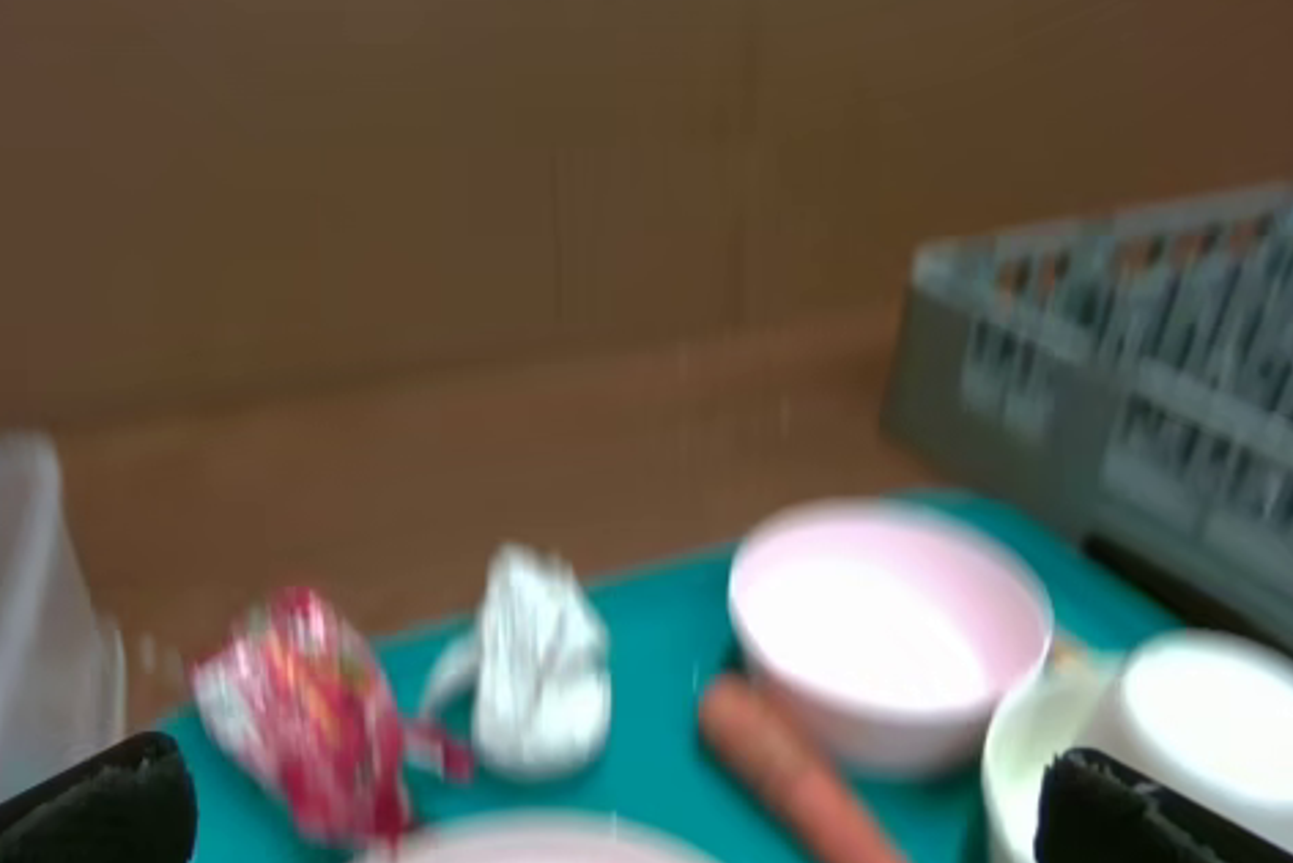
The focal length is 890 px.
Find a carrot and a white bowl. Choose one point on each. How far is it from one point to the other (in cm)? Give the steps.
Carrot: pixel (760, 749), depth: about 31.3 cm
White bowl: pixel (894, 617), depth: about 38.1 cm
Gap in the image plane: about 7.7 cm
Depth gap = 38.1 - 31.3 = 6.8 cm
Straight-line distance = sqrt(gap in the image plane^2 + depth gap^2) = sqrt(7.7^2 + 6.8^2) = 10.3 cm
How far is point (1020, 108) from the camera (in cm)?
69.0
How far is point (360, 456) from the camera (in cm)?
54.3
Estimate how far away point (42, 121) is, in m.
0.50
